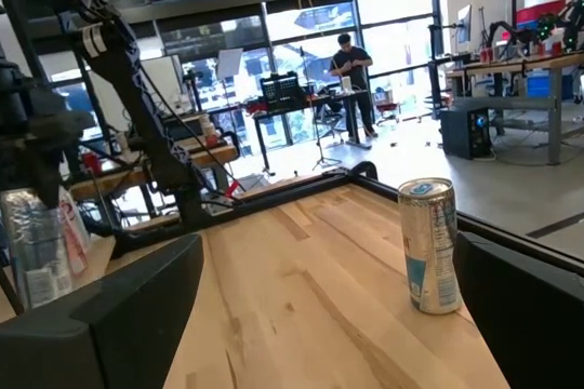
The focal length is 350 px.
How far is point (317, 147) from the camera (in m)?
4.189
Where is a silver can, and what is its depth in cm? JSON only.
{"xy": [426, 193], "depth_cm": 32.5}
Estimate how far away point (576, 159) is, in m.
2.883
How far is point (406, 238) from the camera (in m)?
0.353
